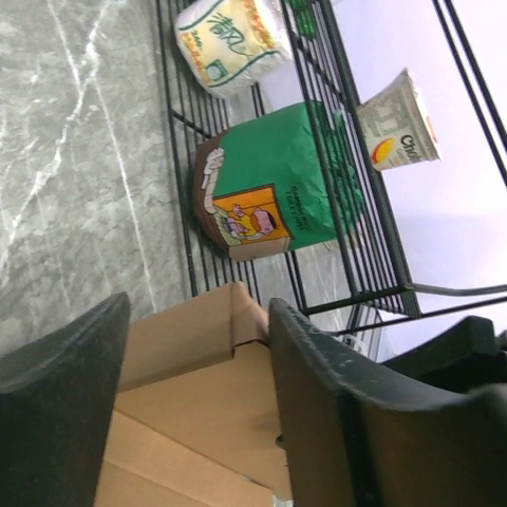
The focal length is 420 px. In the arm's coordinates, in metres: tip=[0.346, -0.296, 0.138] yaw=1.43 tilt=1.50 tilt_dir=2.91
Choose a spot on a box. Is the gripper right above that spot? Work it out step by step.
Box: at (196, 375)
Going straight down, the gripper lands at: (18, 368)
Gap right in the picture ≈ 0.019 m
Gap up in the picture ≈ -0.018 m
Picture right, in the arm's axes = (cos(yaw), sin(yaw)) = (cos(1.43), sin(1.43)) = (0.140, 0.990)
Picture up, in the arm's axes = (-sin(yaw), cos(yaw)) = (-0.990, 0.140)
Move = gap right · picture right + gap up · picture up = 0.019 · (0.140, 0.990) + (-0.018) · (-0.990, 0.140) = (0.020, 0.016) m
Target = tip + move = (0.346, -0.296) + (0.020, 0.016) = (0.366, -0.280) m
Length of the move = √(0.020² + 0.016²) = 0.026 m
Lined up (within 0.02 m)? 0.026 ≥ 0.02, so no
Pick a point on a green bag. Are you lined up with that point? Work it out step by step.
Green bag: at (260, 192)
Going straight down, the gripper lands at: (18, 368)
Gap right in the picture ≈ 0.110 m
Gap up in the picture ≈ 0.150 m
Picture right, in the arm's axes = (cos(yaw), sin(yaw)) = (cos(1.43), sin(1.43)) = (0.140, 0.990)
Picture up, in the arm's axes = (-sin(yaw), cos(yaw)) = (-0.990, 0.140)
Move = gap right · picture right + gap up · picture up = 0.110 · (0.140, 0.990) + 0.150 · (-0.990, 0.140) = (-0.133, 0.130) m
Target = tip + move = (0.346, -0.296) + (-0.133, 0.130) = (0.213, -0.166) m
Length of the move = √((-0.133)² + 0.130²) = 0.186 m
Lined up (within 0.02 m)? 0.186 ≥ 0.02, so no
